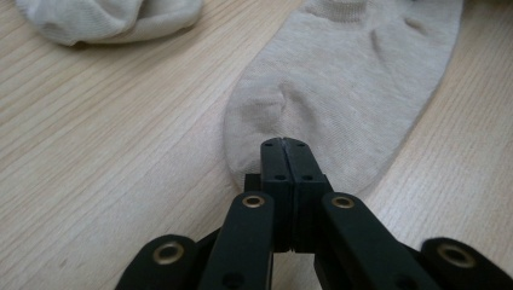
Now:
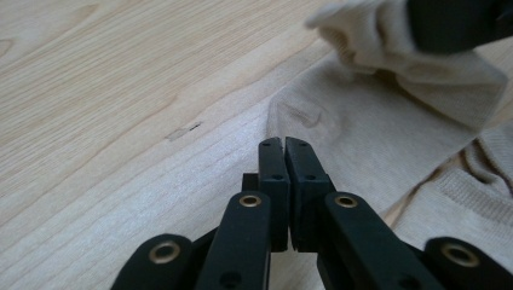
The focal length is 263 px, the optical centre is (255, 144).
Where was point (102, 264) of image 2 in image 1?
[36, 80]
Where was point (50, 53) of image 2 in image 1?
out of view
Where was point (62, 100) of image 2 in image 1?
out of view
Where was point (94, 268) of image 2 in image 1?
[29, 82]
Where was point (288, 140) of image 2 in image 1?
on the gripper
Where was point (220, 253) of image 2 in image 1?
on the gripper
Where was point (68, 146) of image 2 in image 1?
out of view
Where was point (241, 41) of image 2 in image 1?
out of view
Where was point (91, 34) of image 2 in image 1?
out of view
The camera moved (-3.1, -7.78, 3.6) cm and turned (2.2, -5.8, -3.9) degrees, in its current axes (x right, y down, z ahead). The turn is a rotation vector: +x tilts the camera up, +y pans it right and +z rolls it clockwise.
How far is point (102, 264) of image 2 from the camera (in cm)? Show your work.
Same point in image 1: (36, 80)
Lens distortion: small
Without the rotation = (36, 80) rotated by (-2.2, 5.8, 3.9) degrees = (83, 82)
Parallax in y = 82 - 264 = -182 px
Pixels from centre = 82 - 144 = -62 px
Depth = (focal length * move down - pixels from centre * move ahead) / parallax = (263 * (-7.78) - (-62) * 3.6) / (-182) = (-2046.14 - (-223.2)) / (-182) = -1822.94 / (-182) = 10.0 cm
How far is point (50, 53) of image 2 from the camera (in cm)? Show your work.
Same point in image 1: out of view, so can't triangulate
Estimated depth: about 14.5 cm
